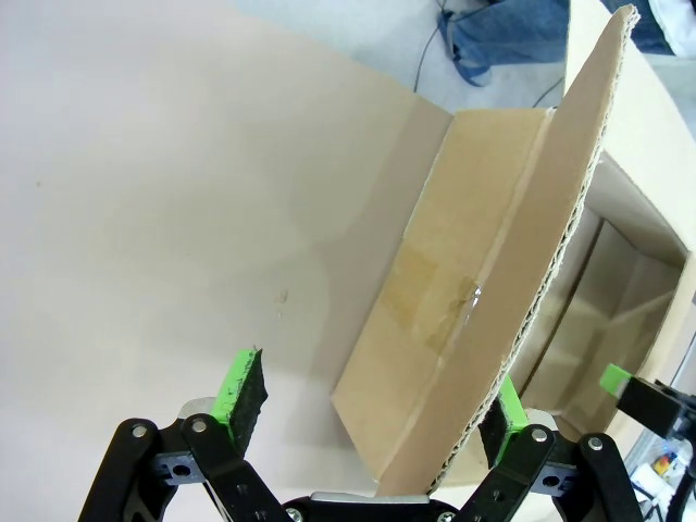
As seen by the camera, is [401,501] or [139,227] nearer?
[401,501]

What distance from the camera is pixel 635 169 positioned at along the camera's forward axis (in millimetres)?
218

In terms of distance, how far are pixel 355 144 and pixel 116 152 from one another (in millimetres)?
159

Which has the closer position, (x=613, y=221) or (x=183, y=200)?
(x=183, y=200)

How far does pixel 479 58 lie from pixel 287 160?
3.308ft

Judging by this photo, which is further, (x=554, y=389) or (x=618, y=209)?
(x=554, y=389)

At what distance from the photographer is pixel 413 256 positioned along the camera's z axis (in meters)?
0.273

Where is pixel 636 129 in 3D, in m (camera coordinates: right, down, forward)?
(0.203, -0.097, 0.213)

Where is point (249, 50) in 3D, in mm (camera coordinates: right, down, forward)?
(-63, -138, 220)

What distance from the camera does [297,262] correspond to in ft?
0.901

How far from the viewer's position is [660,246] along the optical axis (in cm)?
32.2

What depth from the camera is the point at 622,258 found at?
38.9 cm

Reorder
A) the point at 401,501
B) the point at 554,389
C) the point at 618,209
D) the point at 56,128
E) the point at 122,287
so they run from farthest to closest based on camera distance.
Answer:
the point at 554,389, the point at 618,209, the point at 122,287, the point at 56,128, the point at 401,501

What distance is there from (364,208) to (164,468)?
22.4 centimetres

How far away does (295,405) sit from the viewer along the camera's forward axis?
12.17 inches

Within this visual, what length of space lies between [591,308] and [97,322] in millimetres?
480

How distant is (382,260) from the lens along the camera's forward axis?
0.297 meters

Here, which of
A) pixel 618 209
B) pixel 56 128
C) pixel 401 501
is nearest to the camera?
pixel 401 501

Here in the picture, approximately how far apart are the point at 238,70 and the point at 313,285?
0.158m

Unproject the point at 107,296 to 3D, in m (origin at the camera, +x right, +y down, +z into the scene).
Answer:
(-0.165, 0.020, 0.234)

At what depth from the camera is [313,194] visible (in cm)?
26.4

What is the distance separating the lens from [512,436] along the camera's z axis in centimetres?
9.6

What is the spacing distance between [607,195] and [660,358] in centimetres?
16.9
